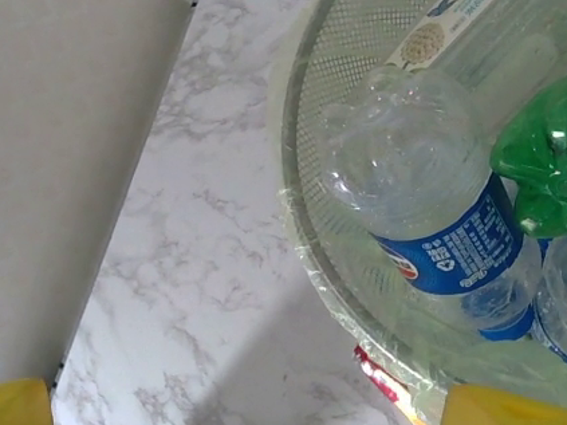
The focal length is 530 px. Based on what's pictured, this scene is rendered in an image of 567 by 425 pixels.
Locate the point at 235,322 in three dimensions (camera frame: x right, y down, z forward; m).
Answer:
(-0.055, 0.124, 0.594)

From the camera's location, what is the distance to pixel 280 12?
2.301 feet

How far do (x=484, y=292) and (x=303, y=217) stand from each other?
0.082 m

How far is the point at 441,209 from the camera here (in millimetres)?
197

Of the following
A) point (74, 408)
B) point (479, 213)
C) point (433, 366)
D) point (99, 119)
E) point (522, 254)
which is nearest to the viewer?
point (433, 366)

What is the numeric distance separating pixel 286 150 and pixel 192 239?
0.443 m

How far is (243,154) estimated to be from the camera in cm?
66.5

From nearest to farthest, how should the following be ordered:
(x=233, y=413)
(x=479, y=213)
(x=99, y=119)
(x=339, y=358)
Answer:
(x=479, y=213)
(x=339, y=358)
(x=233, y=413)
(x=99, y=119)

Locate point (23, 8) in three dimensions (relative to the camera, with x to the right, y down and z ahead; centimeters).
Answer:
(-35.4, -27.8, 68.7)

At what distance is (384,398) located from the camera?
475mm

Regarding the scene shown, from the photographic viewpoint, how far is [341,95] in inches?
10.77

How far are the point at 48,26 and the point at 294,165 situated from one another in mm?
629

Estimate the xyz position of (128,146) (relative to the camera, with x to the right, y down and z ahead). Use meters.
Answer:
(-0.257, -0.109, 0.854)

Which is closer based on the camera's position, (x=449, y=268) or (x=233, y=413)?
(x=449, y=268)

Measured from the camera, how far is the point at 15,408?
0.078 meters

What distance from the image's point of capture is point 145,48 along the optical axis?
2.795 ft

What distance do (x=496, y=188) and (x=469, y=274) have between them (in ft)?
0.120

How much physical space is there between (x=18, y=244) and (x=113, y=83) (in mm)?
287

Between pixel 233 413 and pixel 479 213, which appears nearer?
pixel 479 213

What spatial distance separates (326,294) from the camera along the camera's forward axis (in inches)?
8.52

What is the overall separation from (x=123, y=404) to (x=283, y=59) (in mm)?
542

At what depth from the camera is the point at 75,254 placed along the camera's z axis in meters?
0.809
